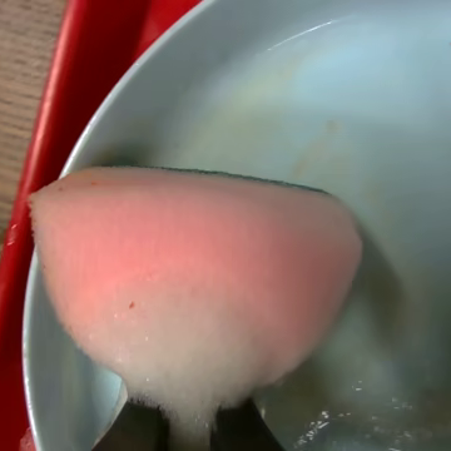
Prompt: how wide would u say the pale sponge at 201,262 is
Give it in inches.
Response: It measures about 2.2in.

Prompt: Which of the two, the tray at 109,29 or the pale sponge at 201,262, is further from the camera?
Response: My answer is the tray.

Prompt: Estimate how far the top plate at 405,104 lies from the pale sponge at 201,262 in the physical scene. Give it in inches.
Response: About 2.4in apart.

